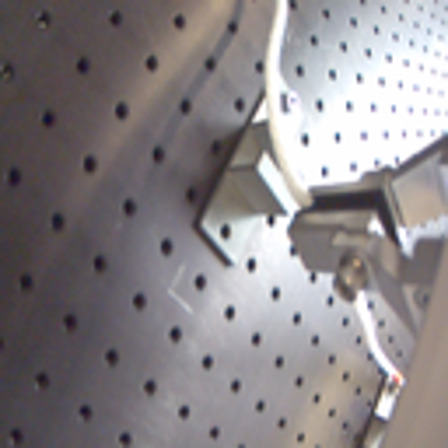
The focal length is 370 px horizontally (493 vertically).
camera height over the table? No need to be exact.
166 mm

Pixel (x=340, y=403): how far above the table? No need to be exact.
0 mm

